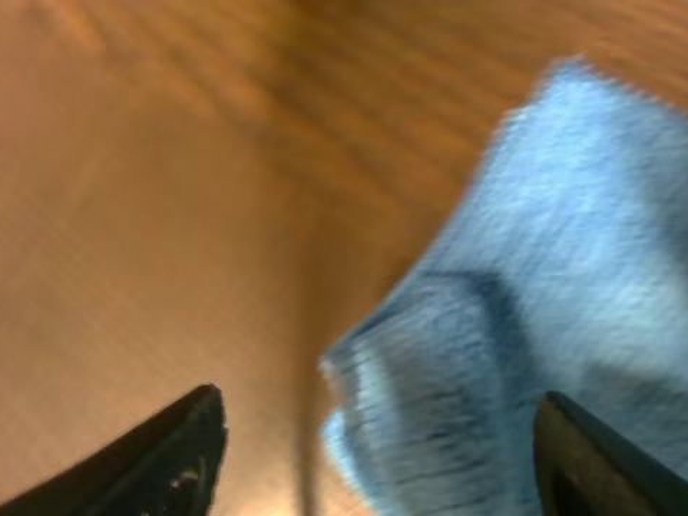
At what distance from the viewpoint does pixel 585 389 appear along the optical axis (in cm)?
13.0

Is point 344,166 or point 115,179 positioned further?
point 115,179

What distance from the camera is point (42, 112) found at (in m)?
0.217

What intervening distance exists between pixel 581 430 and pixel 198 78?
192 millimetres

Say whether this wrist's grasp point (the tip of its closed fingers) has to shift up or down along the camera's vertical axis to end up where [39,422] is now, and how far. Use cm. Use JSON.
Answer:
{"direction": "down", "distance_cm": 2.6}

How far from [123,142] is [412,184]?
0.124 m

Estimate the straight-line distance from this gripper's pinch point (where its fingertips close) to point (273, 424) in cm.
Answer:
7.1

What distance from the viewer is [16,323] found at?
7.55 inches

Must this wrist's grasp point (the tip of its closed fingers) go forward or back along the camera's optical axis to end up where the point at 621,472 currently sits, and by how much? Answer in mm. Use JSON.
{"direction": "back", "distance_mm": 34}

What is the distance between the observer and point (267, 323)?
165 mm

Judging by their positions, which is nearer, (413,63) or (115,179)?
(413,63)

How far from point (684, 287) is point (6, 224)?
255mm

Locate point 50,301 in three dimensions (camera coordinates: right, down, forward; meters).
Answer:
(-0.115, 0.017, 0.190)

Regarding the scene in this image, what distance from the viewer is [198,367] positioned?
167mm

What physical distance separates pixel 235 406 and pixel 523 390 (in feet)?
0.310

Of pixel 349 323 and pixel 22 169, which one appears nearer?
pixel 349 323

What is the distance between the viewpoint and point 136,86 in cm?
20.7

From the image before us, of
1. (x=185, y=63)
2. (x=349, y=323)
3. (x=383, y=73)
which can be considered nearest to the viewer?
(x=349, y=323)

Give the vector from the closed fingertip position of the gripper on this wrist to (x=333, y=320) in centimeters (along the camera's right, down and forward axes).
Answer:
(-1.0, -1.3, 6.4)

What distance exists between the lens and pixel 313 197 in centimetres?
17.2

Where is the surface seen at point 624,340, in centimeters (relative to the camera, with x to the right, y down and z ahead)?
(8.1, 2.4, 12.9)

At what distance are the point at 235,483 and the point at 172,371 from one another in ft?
0.146

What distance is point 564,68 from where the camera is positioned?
16.0 cm

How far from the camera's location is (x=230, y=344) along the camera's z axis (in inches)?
6.56

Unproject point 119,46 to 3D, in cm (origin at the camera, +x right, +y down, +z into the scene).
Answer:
(-10.1, -9.6, 21.6)

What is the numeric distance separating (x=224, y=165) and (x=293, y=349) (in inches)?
3.06

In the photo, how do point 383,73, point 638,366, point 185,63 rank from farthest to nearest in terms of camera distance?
point 185,63 → point 383,73 → point 638,366
